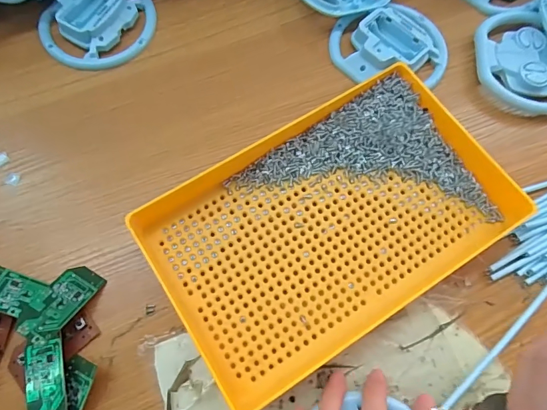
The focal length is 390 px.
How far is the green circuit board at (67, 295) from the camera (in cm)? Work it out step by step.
Opposite edges: (36, 330), (96, 273)
Actual size ≈ 5.8 cm
Apparent size = sqrt((96 - 36)^2 + (330 - 273)^2) = 83 px
Distance from the camera = focal length * actual size / apparent size = 390 * 5.8 / 83 = 27.3 cm
